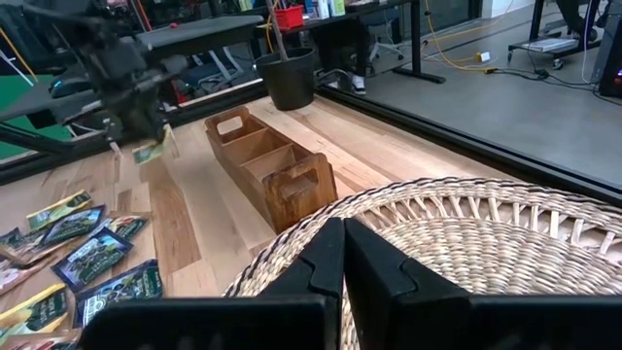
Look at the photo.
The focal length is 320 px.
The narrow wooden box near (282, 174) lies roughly 21.0 cm from the fingertips.
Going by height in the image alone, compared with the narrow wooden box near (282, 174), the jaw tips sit lower.
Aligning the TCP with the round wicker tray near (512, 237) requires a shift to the right.
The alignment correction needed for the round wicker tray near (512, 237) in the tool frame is 15.1 cm to the right and 8.4 cm down.
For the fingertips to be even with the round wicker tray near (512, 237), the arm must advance 12.9 cm.
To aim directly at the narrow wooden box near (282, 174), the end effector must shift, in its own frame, down.
